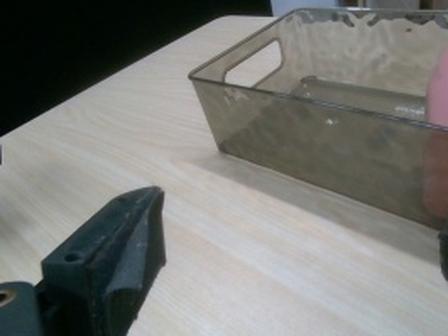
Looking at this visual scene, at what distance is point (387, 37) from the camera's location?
1.048ft

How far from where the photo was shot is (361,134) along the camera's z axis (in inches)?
8.13

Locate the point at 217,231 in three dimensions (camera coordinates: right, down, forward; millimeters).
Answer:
(-4, 46, 266)

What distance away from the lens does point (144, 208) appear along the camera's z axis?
0.09m

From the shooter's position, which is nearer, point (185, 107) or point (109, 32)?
point (185, 107)

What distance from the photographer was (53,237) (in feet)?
1.04

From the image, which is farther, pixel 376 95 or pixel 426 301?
pixel 376 95

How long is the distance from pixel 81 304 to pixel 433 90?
0.616 ft

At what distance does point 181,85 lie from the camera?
49.0cm

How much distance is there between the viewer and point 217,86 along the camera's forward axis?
0.28m

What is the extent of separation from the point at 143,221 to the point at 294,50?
0.33 m

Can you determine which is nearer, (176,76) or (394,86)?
(394,86)

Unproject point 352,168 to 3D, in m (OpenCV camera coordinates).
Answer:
(0.083, 0.000, 0.230)

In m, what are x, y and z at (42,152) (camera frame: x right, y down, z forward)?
(-0.203, -0.017, 0.443)

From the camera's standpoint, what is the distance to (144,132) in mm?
416

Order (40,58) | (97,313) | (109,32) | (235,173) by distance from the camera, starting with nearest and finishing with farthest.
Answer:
(97,313) → (235,173) → (40,58) → (109,32)

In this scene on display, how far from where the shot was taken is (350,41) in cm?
34.7

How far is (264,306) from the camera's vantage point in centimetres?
20.9

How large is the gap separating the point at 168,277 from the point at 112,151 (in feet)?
0.64

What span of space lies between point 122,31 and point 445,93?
1.08 metres

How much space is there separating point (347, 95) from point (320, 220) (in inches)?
6.62

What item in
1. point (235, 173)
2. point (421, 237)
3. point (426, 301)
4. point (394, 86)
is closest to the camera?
point (426, 301)

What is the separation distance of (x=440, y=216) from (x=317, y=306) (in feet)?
0.30
